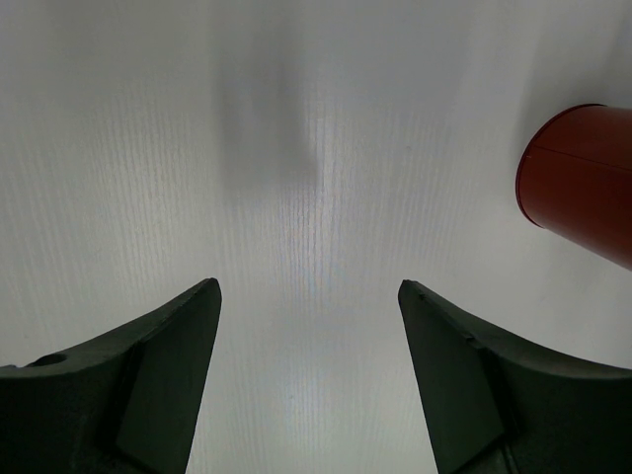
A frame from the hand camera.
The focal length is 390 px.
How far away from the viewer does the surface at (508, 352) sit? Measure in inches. Close to 3.2 inches.
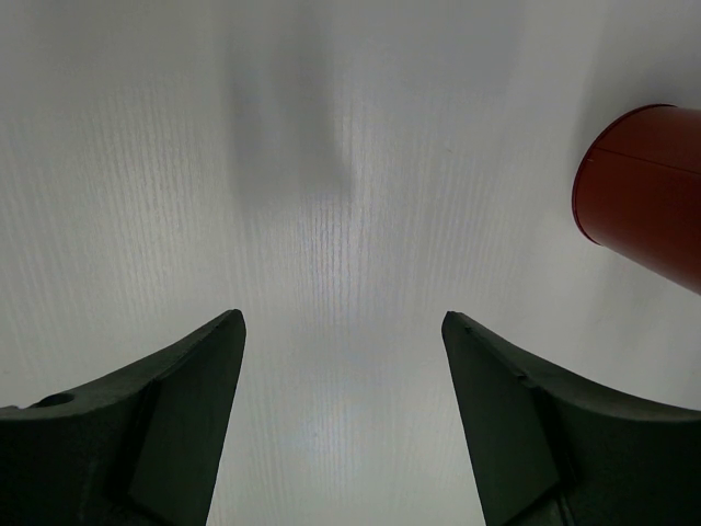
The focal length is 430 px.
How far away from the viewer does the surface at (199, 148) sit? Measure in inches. Close to 7.7 inches.
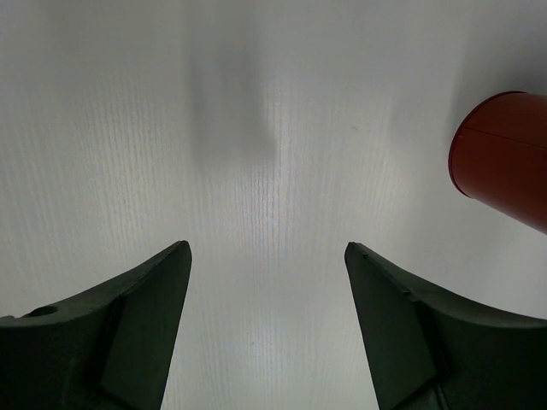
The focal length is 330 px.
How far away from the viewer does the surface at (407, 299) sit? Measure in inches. Close to 3.4 inches.
